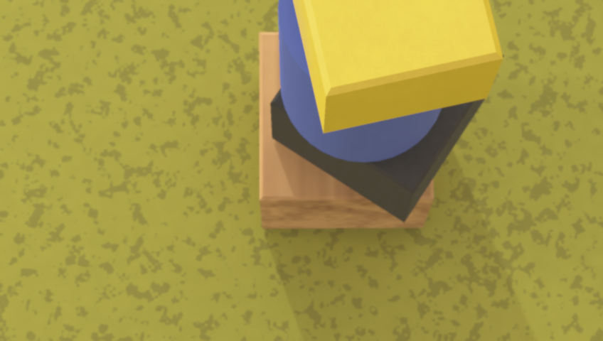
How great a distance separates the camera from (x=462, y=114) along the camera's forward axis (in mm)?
491

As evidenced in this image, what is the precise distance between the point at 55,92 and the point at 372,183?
0.406 feet

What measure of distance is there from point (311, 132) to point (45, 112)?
0.13 metres

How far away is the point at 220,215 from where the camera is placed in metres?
0.58

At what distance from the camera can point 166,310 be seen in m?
0.57

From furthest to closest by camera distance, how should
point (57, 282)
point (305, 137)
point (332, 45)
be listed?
1. point (57, 282)
2. point (305, 137)
3. point (332, 45)

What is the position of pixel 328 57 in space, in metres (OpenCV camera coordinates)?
(0.005, -0.023, 0.388)

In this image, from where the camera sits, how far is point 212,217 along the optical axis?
0.58m

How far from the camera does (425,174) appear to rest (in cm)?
48.8

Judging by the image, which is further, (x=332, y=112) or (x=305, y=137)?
(x=305, y=137)

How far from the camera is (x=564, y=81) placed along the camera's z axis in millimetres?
585

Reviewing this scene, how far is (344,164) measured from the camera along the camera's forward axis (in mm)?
505

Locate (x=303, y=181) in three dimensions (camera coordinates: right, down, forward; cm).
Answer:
(0.0, 0.3, 53.0)

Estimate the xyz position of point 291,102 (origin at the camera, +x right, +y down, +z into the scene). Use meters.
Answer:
(-0.002, -0.016, 0.470)

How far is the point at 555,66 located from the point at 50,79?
151mm

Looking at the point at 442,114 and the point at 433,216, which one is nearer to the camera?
the point at 442,114

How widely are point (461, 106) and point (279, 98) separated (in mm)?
46

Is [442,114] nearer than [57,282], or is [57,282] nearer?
[442,114]

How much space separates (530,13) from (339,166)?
0.11m

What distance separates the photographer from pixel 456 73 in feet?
1.29

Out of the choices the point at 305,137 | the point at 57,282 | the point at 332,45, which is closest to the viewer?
the point at 332,45

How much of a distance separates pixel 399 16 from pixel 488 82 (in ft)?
0.10

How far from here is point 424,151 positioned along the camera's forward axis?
48.8 centimetres
